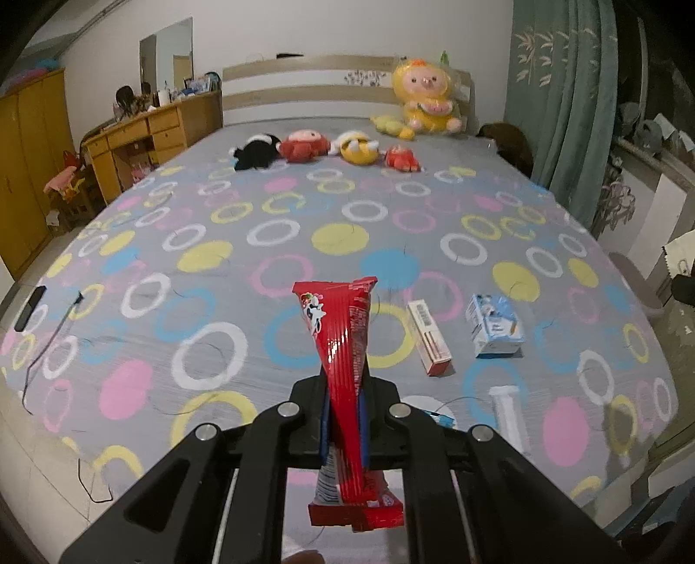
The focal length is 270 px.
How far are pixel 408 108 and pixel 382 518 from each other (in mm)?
1725

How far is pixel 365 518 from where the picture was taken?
8.0cm

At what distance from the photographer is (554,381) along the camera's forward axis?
28.2 centimetres

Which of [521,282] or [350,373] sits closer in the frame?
[350,373]

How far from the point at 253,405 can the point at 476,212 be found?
0.67 m

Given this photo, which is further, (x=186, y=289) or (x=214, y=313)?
(x=186, y=289)

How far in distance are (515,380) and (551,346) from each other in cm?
11.0

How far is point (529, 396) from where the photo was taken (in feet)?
0.89

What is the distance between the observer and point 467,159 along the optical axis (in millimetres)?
1002

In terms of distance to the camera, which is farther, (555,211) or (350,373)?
(555,211)

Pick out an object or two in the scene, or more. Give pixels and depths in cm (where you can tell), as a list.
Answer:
- wooden desk (137,135)
- bed (217,269): 43.6 cm
- phone (30,303)
- red snack wrapper (341,343): 9.9 cm
- clear plastic wrapper (506,412)
- blue carton (495,330): 30.5 cm

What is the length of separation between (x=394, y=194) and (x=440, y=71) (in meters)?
1.23

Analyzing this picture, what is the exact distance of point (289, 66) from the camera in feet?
4.28

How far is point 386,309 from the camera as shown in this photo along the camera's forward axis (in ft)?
1.25

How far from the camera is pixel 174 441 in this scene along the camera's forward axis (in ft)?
0.73

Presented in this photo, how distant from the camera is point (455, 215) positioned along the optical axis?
602mm

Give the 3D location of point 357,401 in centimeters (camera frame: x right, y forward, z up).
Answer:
(0.4, 8.8, -3.9)

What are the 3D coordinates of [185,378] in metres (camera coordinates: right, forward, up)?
(-0.203, 0.284, -0.110)
